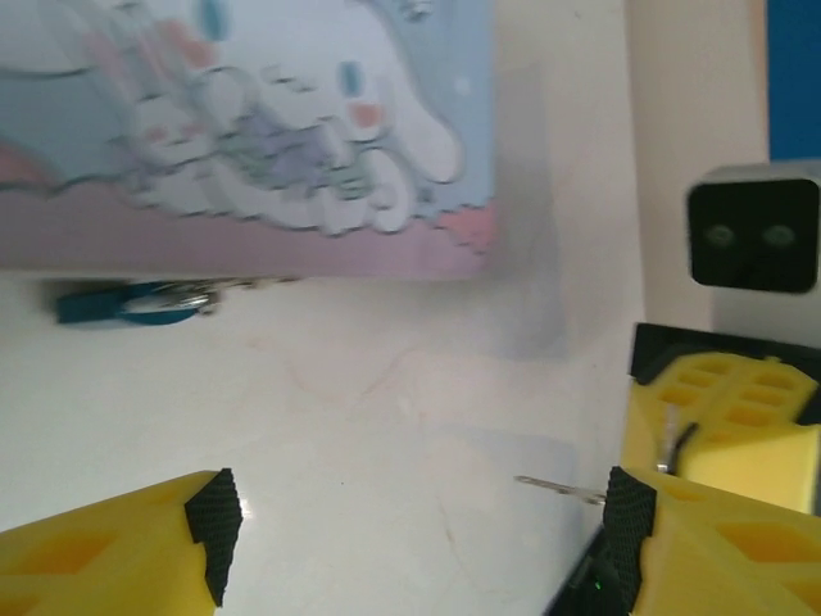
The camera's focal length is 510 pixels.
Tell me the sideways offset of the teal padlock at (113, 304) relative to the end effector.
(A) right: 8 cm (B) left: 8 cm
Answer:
(B) left: 8 cm
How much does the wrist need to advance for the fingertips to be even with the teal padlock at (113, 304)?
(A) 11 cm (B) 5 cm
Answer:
(B) 5 cm
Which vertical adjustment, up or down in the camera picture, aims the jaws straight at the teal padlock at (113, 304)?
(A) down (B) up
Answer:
(B) up
